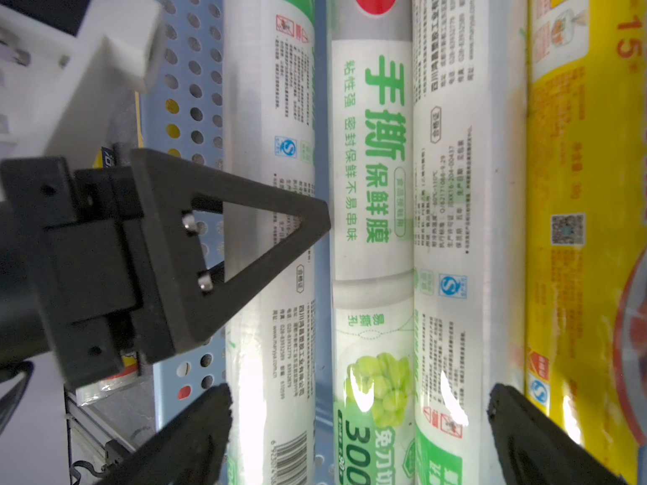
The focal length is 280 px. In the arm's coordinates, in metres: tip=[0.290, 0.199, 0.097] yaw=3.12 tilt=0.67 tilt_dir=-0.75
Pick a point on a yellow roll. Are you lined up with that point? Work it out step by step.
Yellow roll: at (585, 261)
Spot straight below the gripper: (409, 355)
Offset right in the picture: about 0.065 m
Offset up in the picture: about 0.046 m
Picture right, in the arm's axes = (cos(yaw), sin(yaw)) = (cos(3.12), sin(3.12)) = (-1.000, 0.022)
Picture up, in the arm's axes = (-sin(yaw), cos(yaw)) = (-0.022, -1.000)
Move = offset right * picture right + offset up * picture up = 0.065 * (-1.000, 0.022) + 0.046 * (-0.022, -1.000) = (-0.066, -0.045) m
Goal = tip + move = (0.290, 0.199) + (-0.066, -0.045) = (0.224, 0.154) m
Distance to move = sqrt((-0.066)^2 + (-0.045)^2) = 0.080 m
Lined up (within 0.02 m)? 0.080 >= 0.02, so no
